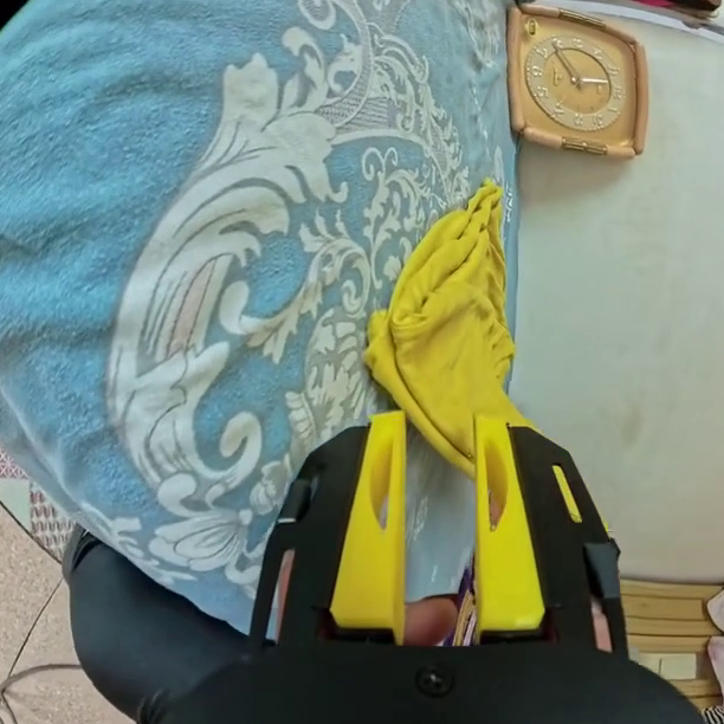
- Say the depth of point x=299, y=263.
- 14 cm
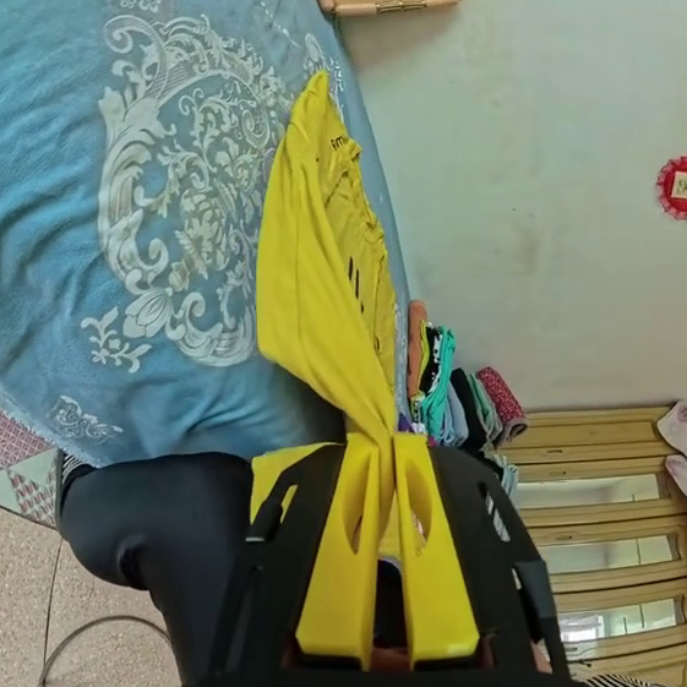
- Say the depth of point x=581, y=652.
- 98 cm
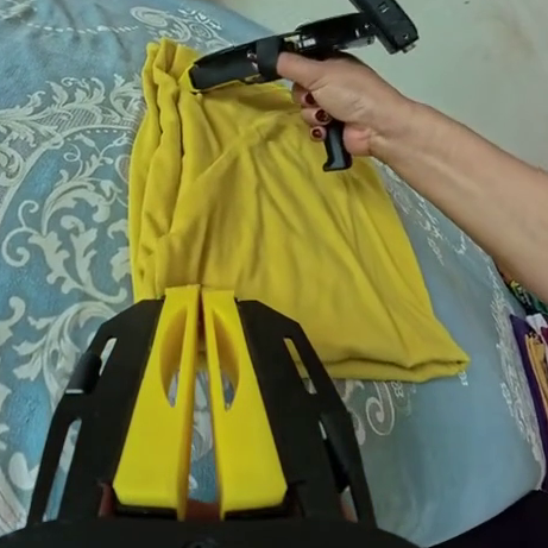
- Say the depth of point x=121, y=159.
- 24 cm
